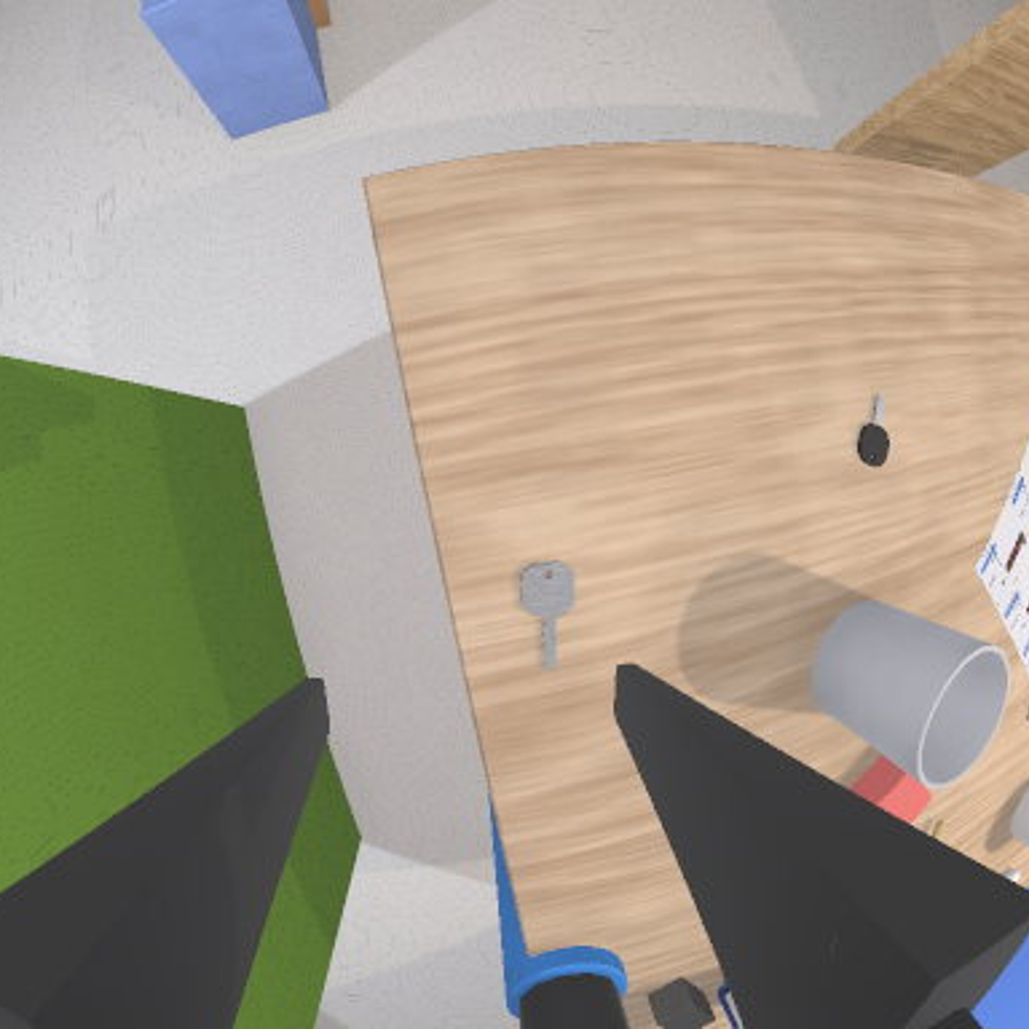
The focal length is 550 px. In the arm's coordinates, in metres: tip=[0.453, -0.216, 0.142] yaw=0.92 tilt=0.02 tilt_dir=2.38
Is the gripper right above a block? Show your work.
Block: at (681, 1006)
Where the gripper would land: (465, 584)
Offset right in the picture ~ 0.153 m
Offset up in the picture ~ -0.347 m
Picture right, in the arm's axes = (cos(yaw), sin(yaw)) = (cos(0.92), sin(0.92)) = (0.606, 0.796)
Picture up, in the arm's axes = (-sin(yaw), cos(yaw)) = (-0.796, 0.606)
Move = offset right * picture right + offset up * picture up = 0.153 * (0.606, 0.796) + (-0.347) * (-0.796, 0.606) = (0.369, -0.088) m
Goal = tip + move = (0.453, -0.216) + (0.369, -0.088) = (0.822, -0.304) m
Length of the move = sqrt(0.369**2 + (-0.088)**2) = 0.379 m
Lined up (within 0.02 m)? 0.379 >= 0.02, so no
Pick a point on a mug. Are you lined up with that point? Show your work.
Mug: at (901, 687)
Where the gripper would land: (465, 584)
Offset right in the picture ~ 0.210 m
Offset up in the picture ~ -0.051 m
Picture right, in the arm's axes = (cos(yaw), sin(yaw)) = (cos(0.92), sin(0.92)) = (0.606, 0.796)
Picture up, in the arm's axes = (-sin(yaw), cos(yaw)) = (-0.796, 0.606)
Move = offset right * picture right + offset up * picture up = 0.210 * (0.606, 0.796) + (-0.051) * (-0.796, 0.606) = (0.168, 0.136) m
Goal = tip + move = (0.453, -0.216) + (0.168, 0.136) = (0.621, -0.080) m
Length of the move = sqrt(0.168**2 + 0.136**2) = 0.216 m
Lined up (within 0.02 m)? 0.216 >= 0.02, so no
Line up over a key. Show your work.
Key: at (547, 601)
Where the gripper would land: (465, 584)
Offset right in the picture ~ 0.040 m
Offset up in the picture ~ -0.010 m
Picture right, in the arm's axes = (cos(yaw), sin(yaw)) = (cos(0.92), sin(0.92)) = (0.606, 0.796)
Picture up, in the arm's axes = (-sin(yaw), cos(yaw)) = (-0.796, 0.606)
Move = offset right * picture right + offset up * picture up = 0.040 * (0.606, 0.796) + (-0.010) * (-0.796, 0.606) = (0.032, 0.026) m
Goal = tip + move = (0.453, -0.216) + (0.032, 0.026) = (0.485, -0.190) m
Length of the move = sqrt(0.032**2 + 0.026**2) = 0.041 m
Lined up to begin with (within 0.02 m)? 0.041 >= 0.02, so no
